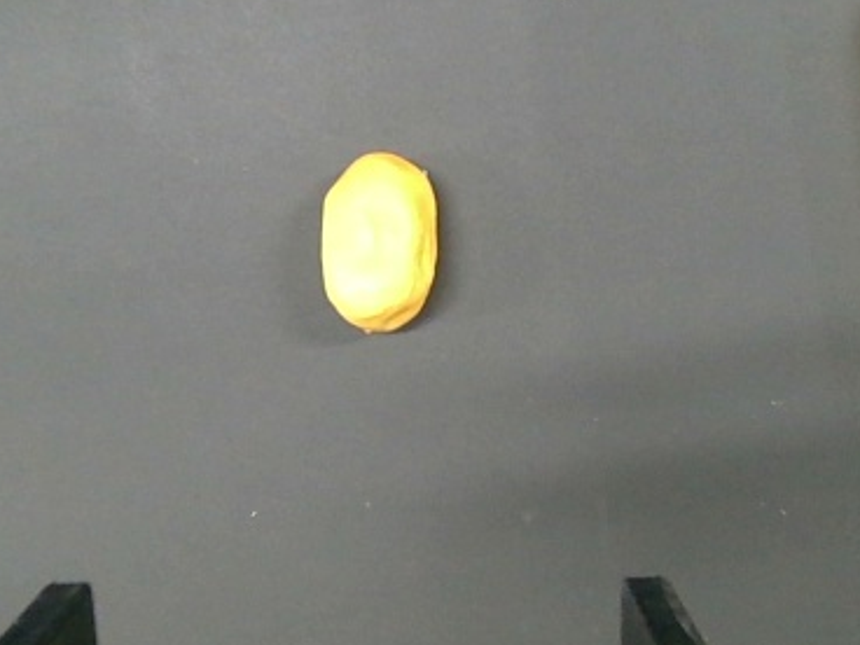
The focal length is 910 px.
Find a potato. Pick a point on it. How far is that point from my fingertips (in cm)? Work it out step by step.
Where the fingertips would meet: pixel (361, 640), depth ≈ 16.4 cm
Potato: pixel (377, 244), depth ≈ 45.9 cm
Ahead = object depth - fingertip depth = 45.9 - 16.4 = 29.5 cm
Right of the fingertips ≈ -1.0 cm
Down from the fingertips ≈ -8.9 cm
Distance = sqrt(ahead^2 + right^2 + down^2) = sqrt(29.5^2 + (-1.0)^2 + (-8.9)^2) = 30.8 cm
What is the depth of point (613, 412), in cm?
51.9
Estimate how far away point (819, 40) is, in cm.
48.8
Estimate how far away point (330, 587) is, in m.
0.54
